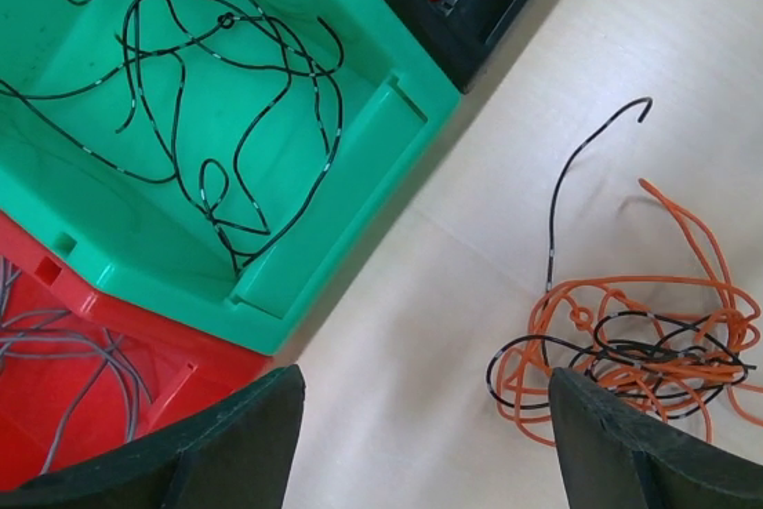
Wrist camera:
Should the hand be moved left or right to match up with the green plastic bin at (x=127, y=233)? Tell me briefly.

Left, judging by the image.

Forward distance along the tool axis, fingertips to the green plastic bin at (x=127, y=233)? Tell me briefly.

About 5.4 cm along the axis.

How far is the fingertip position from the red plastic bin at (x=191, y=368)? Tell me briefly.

Approximately 9.2 cm.

